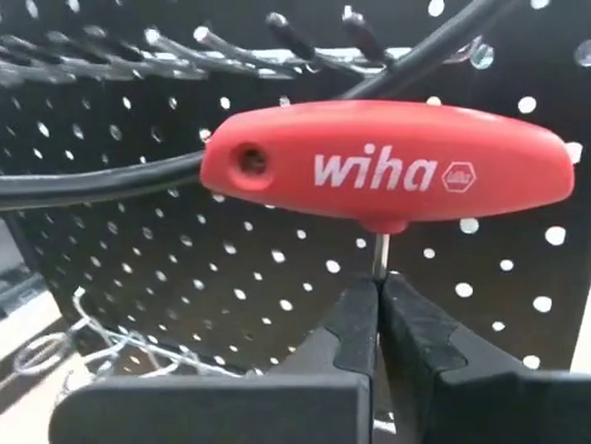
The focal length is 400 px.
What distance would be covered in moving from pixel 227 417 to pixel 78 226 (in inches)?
10.11

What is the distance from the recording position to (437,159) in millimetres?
78

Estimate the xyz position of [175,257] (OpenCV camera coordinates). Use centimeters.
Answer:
(-6.9, 2.0, 24.1)

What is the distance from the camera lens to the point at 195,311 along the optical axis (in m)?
0.256

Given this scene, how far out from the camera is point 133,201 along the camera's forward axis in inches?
9.17

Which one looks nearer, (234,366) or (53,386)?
(234,366)

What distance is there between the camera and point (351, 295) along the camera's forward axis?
88 mm

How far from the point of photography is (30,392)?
0.555 meters

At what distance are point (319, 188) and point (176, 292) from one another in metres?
0.193

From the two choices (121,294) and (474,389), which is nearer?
(474,389)

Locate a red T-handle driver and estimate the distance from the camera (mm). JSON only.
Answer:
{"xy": [387, 167], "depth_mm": 79}

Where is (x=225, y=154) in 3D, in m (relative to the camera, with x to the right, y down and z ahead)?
(-0.014, -0.014, 0.086)

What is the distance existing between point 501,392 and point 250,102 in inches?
6.45

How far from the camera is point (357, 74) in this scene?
153 millimetres

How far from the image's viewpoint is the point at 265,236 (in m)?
0.209

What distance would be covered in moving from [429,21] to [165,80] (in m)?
0.121

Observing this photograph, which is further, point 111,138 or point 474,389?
point 111,138

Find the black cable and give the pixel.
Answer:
(88,185)

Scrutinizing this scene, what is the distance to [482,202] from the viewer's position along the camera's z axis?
0.081m
